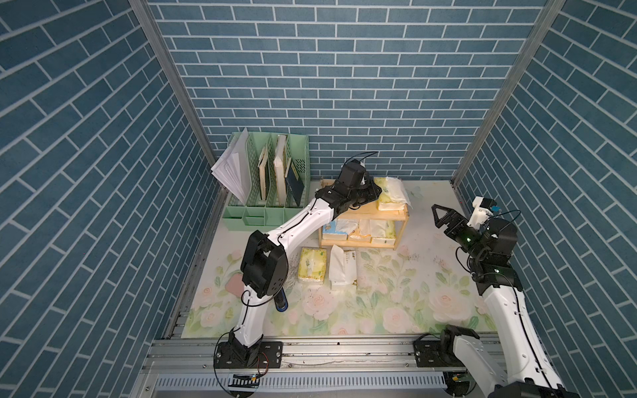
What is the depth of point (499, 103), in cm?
94.1
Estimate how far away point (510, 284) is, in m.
0.522
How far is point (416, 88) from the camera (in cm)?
91.2
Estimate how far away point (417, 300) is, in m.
0.866
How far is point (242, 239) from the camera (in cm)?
100.0
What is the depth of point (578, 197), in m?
0.656
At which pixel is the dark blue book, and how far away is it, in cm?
(293, 179), 110.7 cm
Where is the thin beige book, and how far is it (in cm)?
(263, 161), 101.3 cm
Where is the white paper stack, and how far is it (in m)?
(233, 172), 0.929 m
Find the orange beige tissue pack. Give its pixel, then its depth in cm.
(356, 234), 96.0 cm
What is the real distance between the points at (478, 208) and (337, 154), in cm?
65.7
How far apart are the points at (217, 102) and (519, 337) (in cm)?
113.4
